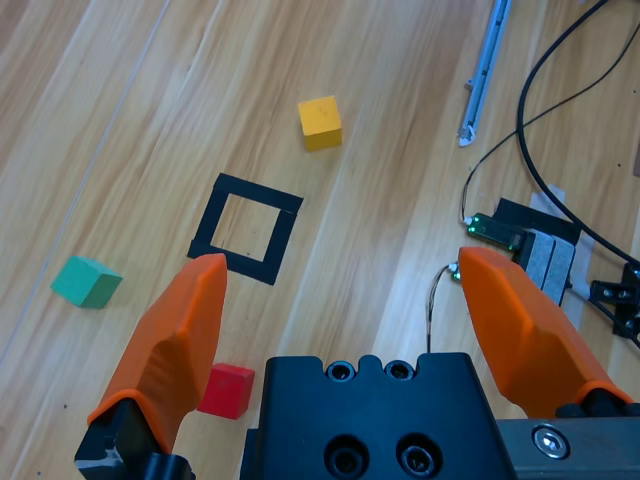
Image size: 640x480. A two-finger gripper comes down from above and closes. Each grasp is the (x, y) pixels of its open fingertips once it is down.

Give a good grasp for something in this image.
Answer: [[75, 311], [113, 254]]

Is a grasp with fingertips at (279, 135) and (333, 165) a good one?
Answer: No

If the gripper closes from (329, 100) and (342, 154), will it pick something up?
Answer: Yes

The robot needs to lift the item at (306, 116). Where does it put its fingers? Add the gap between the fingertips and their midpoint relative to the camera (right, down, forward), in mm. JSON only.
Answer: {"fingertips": [[294, 135], [347, 123]], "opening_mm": 61, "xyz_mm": [2, -128, 443]}

